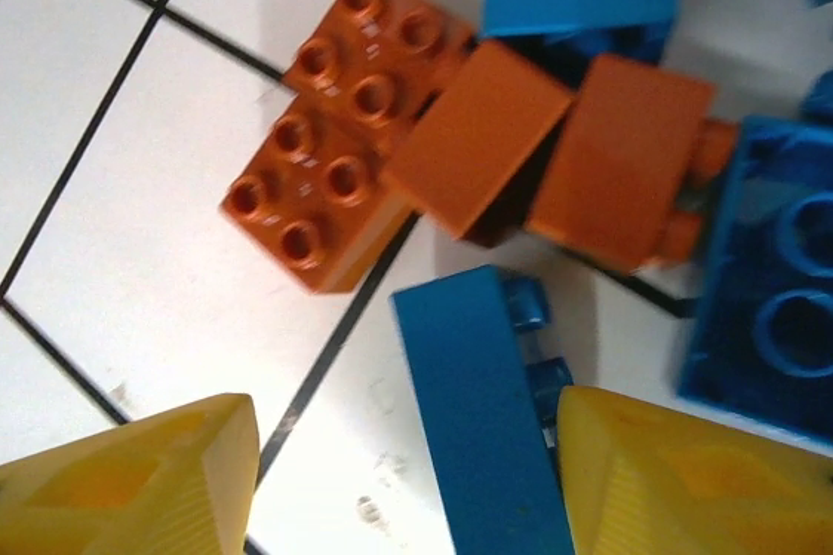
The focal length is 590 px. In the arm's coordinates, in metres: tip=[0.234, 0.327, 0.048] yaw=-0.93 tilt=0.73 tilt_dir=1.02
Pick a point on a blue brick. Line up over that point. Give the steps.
Blue brick: pixel (488, 414)
Going straight down, the gripper lands at: (412, 417)
Offset right in the picture ≈ 0.013 m
Offset up in the picture ≈ 0.000 m
Picture right, in the arm's axes = (cos(yaw), sin(yaw)) = (cos(-0.93), sin(-0.93)) = (0.598, -0.802)
Picture up, in the arm's axes = (-sin(yaw), cos(yaw)) = (0.802, 0.598)
Move = offset right × picture right + offset up × picture up = 0.013 × (0.598, -0.802) + 0.000 × (0.802, 0.598) = (0.008, -0.010) m
Goal = tip + move = (0.234, 0.327) + (0.008, -0.010) = (0.242, 0.317) m
Length of the move = √(0.008² + (-0.010)²) = 0.013 m
Lined up before the move (within 0.02 m)? 0.013 < 0.02, so yes
